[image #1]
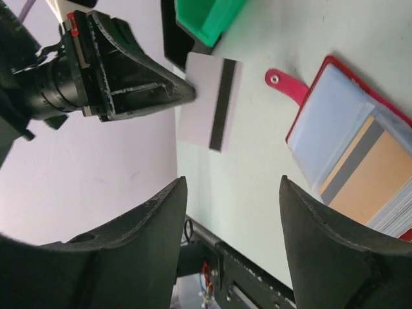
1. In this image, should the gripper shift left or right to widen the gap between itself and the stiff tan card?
Left.
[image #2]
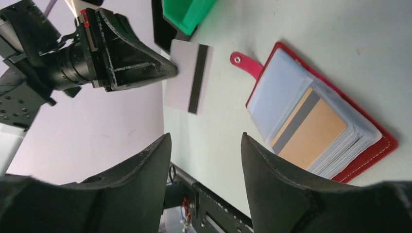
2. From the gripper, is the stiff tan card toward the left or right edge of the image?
Right.
